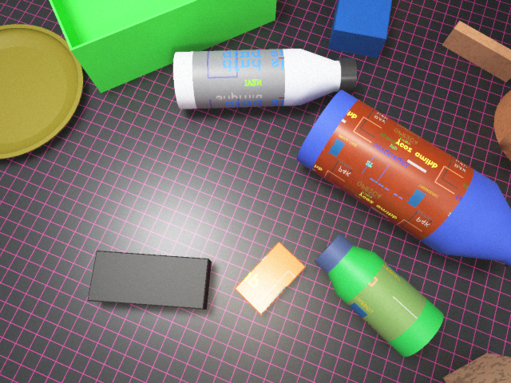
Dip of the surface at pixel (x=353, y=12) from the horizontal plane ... 0 degrees
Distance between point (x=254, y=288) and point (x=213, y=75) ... 17.2 cm
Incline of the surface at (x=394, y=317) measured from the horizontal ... 24 degrees
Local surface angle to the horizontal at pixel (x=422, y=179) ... 14 degrees
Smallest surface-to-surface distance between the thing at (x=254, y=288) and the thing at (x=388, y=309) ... 0.9 cm
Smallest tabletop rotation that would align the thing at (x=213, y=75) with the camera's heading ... 87 degrees
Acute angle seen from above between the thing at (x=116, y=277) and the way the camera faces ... 87 degrees
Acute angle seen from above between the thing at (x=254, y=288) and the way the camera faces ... 43 degrees
